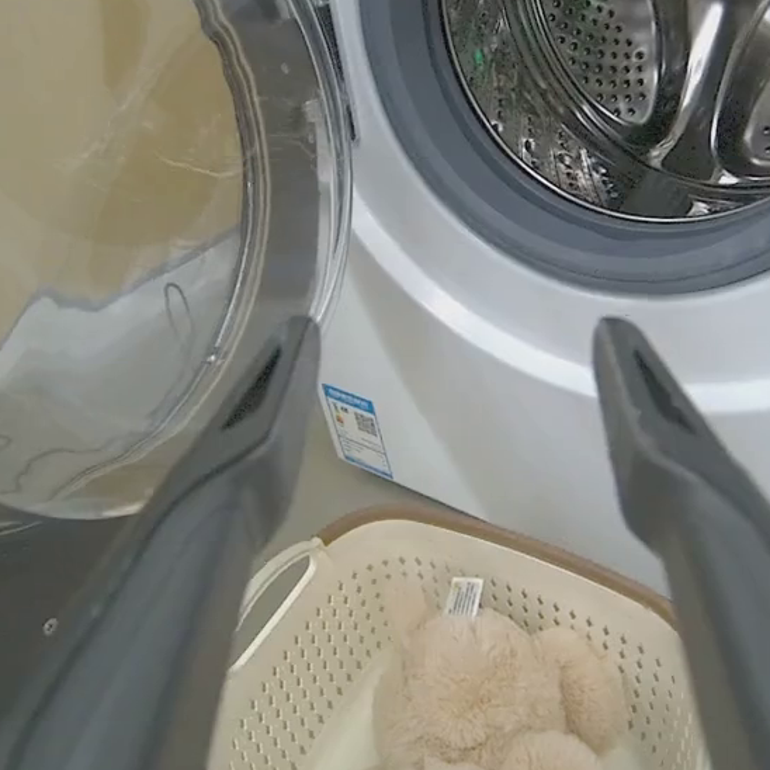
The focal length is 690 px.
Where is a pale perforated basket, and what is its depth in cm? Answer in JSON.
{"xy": [292, 728], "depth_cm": 50.5}
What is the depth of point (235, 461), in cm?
8.2
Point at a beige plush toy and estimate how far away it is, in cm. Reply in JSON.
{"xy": [498, 707], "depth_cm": 43.7}
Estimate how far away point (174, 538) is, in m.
0.072
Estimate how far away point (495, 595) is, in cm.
53.2
